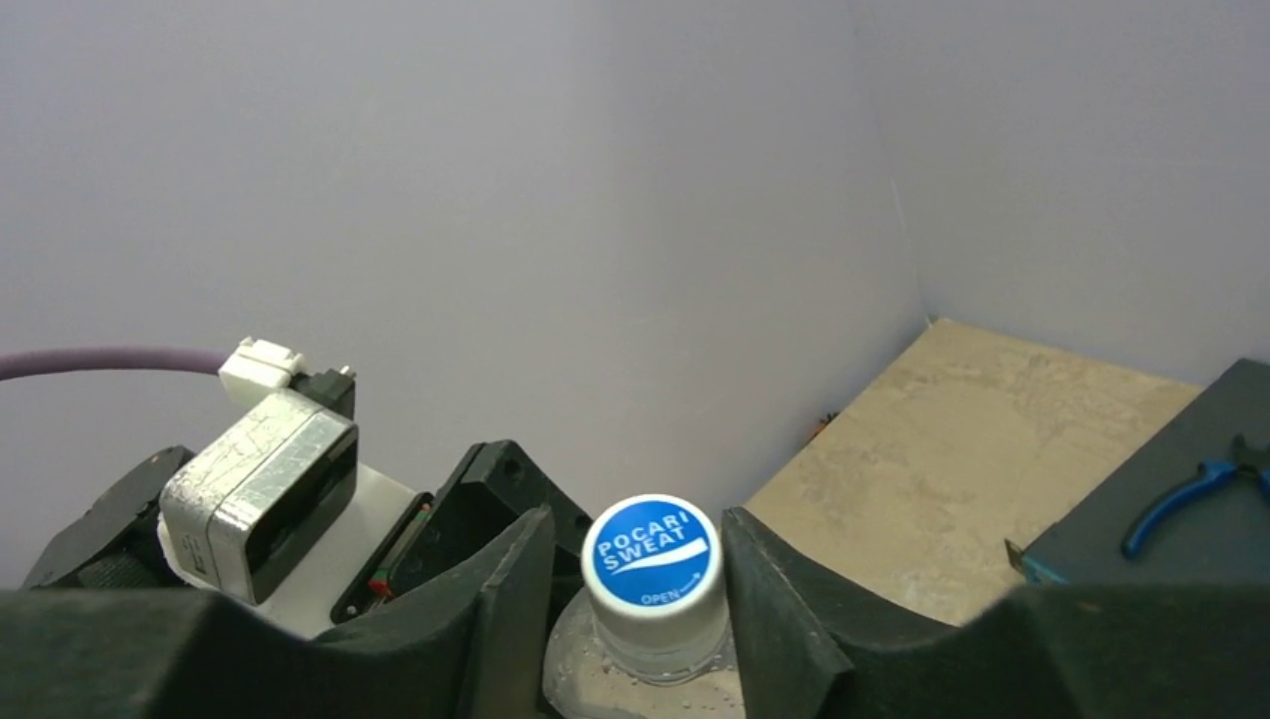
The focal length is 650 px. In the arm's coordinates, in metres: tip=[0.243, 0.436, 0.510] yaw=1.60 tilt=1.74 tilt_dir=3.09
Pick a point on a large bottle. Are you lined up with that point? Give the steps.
Large bottle: pixel (641, 652)
Where the gripper would land if lowered straight down: below the image
Error right in the image ≈ -0.005 m
Error up in the image ≈ -0.022 m (as if seen from straight overhead; perspective puts the point's pixel above the landing spot)
Image right, in the arm's axes = (cos(yaw), sin(yaw)) = (cos(1.60), sin(1.60)) = (-0.029, 1.000)
Image up, in the arm's axes = (-sin(yaw), cos(yaw)) = (-1.000, -0.029)
Move = error right · image right + error up · image up = -0.005 · (-0.029, 1.000) + (-0.022) · (-1.000, -0.029) = (0.022, -0.004) m
Target = tip + move = (0.243, 0.436) + (0.022, -0.004) = (0.265, 0.432) m
Distance to move = √(0.022² + (-0.004)²) = 0.022 m
Lined up (within 0.02 m)? 0.022 ≥ 0.02, so no
